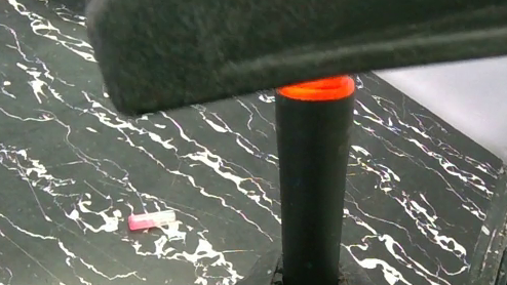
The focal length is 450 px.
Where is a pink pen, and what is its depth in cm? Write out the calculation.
Location: (148, 219)
Edges: (128, 223), (175, 217)
Size in the image = √((175 - 128)² + (223 - 217)²) = 47 px
Physical size ≈ 4.0 cm
Distance from the camera = focal length × physical size / size in the image = 450 × 4.0 / 47 = 38.3 cm
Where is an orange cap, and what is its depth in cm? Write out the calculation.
Location: (326, 91)
Edges: (282, 95), (354, 85)
Size in the image = √((354 - 282)² + (95 - 85)²) = 73 px
Physical size ≈ 1.4 cm
Distance from the camera = focal length × physical size / size in the image = 450 × 1.4 / 73 = 8.6 cm
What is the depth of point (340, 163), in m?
0.093
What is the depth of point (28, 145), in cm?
40.1
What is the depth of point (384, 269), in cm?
47.6
